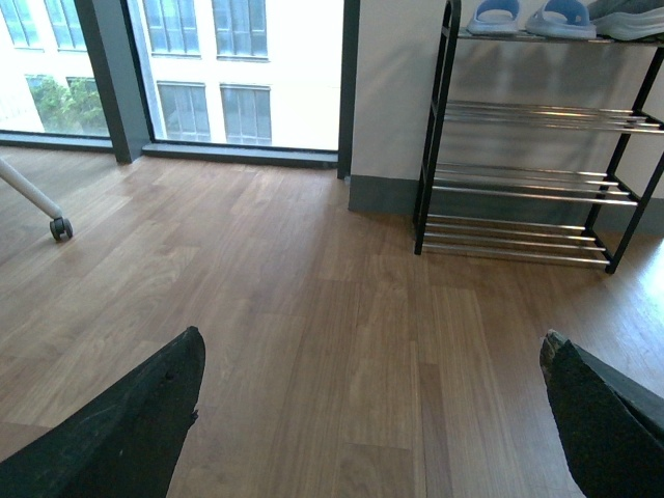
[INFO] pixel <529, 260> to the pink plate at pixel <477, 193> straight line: no pink plate in this image
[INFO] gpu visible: no
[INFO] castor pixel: <60, 227>
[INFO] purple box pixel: not in this picture
